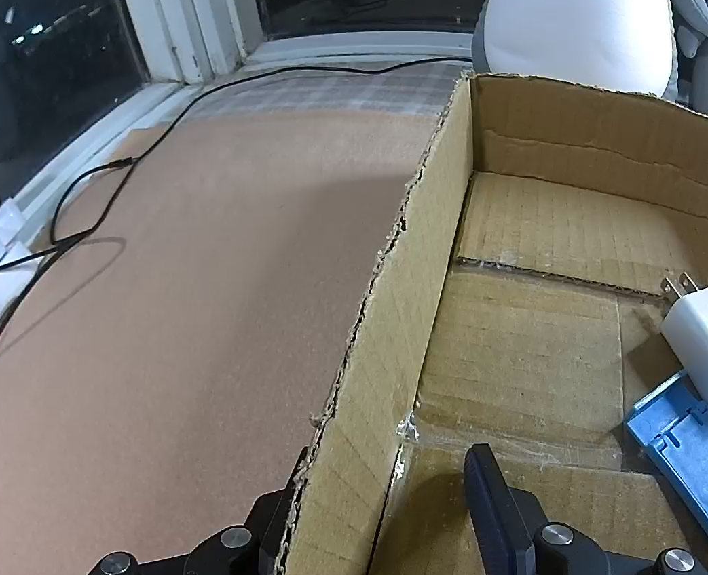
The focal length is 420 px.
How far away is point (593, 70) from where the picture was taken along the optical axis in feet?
0.795

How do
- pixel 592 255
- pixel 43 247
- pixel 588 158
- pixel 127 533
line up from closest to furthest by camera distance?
pixel 127 533 → pixel 592 255 → pixel 588 158 → pixel 43 247

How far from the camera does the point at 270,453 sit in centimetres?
13.9

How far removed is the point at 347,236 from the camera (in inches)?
8.24

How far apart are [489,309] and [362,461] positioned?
0.299ft

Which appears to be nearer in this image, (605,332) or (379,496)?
(379,496)

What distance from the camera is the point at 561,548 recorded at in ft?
0.200

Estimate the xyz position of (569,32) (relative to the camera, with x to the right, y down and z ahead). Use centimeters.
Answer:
(14.7, -19.4, 23.4)

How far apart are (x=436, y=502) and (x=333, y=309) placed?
0.093m

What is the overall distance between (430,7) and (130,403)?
47.0 centimetres

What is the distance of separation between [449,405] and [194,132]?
1.101 ft

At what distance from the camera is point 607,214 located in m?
0.189

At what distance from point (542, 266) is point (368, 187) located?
0.362ft

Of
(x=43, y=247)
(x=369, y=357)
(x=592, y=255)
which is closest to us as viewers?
(x=369, y=357)

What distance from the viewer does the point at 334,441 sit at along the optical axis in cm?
7.8

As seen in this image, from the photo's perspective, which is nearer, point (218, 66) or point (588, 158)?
point (588, 158)

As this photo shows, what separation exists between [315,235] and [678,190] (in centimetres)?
20.7

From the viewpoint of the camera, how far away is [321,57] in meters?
0.439

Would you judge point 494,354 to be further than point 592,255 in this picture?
No

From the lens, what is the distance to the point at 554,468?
11.3 cm

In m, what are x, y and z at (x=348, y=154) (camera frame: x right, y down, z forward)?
(-0.005, -0.089, 0.267)

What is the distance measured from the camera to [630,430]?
113 mm

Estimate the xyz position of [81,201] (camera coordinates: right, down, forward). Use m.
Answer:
(-0.243, -0.086, 0.310)
